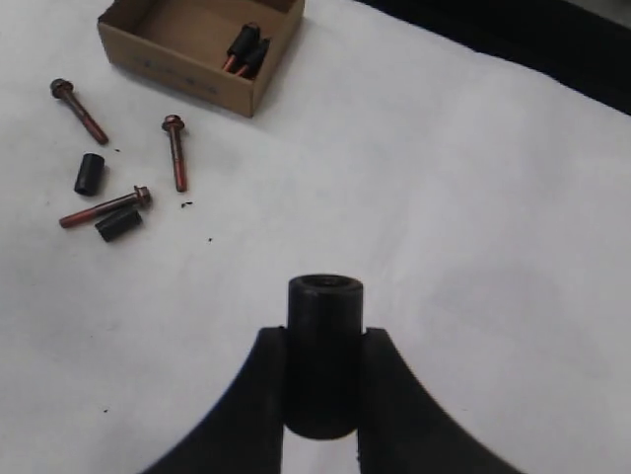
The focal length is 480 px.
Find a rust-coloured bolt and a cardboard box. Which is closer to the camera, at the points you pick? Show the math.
Rust-coloured bolt: at (62, 88), depth ≈ 44.7 cm
Cardboard box: at (159, 34), depth ≈ 50.0 cm
Depths: 44.7 < 50.0
Closer to the camera: rust-coloured bolt
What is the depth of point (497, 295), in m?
0.45
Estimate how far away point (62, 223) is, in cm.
40.6
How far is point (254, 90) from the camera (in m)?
0.45
